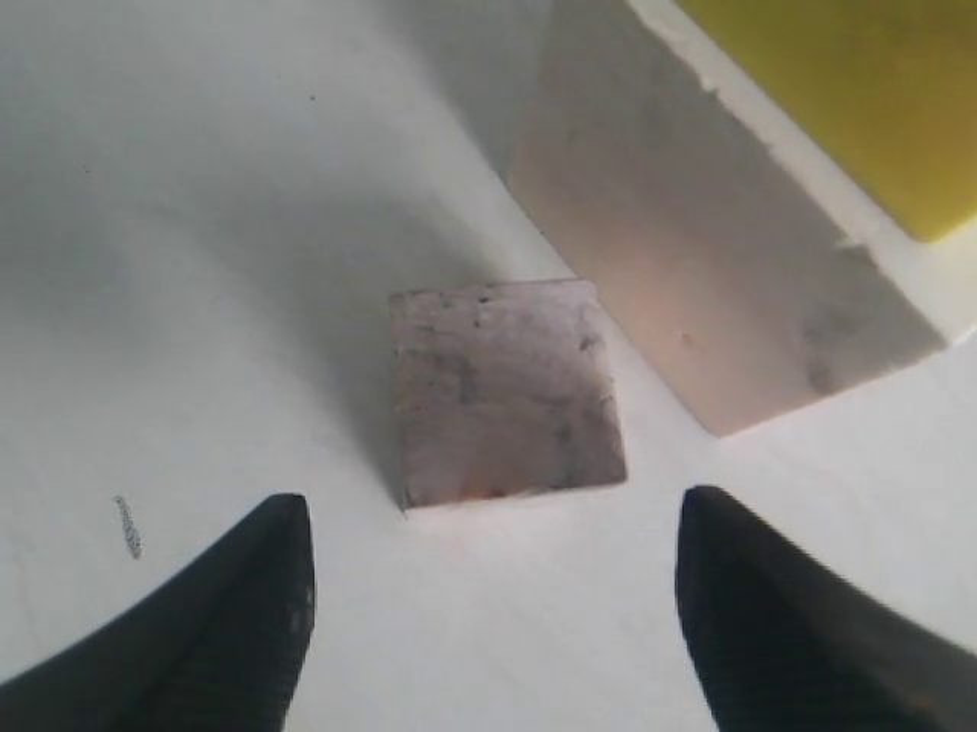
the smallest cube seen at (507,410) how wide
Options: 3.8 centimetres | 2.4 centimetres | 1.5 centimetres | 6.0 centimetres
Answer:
3.8 centimetres
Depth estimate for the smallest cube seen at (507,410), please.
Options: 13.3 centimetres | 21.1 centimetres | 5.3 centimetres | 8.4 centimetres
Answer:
13.3 centimetres
